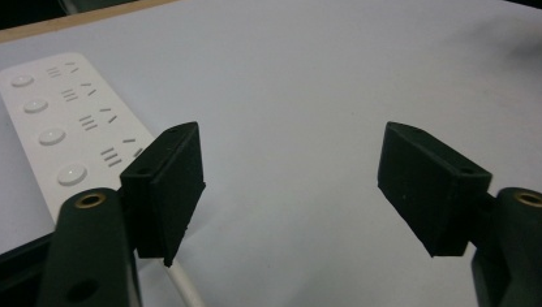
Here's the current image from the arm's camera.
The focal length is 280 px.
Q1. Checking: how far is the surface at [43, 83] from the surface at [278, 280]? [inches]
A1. 9.3

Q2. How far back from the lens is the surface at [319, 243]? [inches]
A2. 6.6

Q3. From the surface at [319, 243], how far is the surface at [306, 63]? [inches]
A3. 8.7

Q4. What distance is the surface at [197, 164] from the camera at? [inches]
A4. 4.0

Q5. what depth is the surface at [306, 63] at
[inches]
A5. 12.7

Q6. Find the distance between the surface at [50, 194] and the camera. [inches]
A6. 6.0

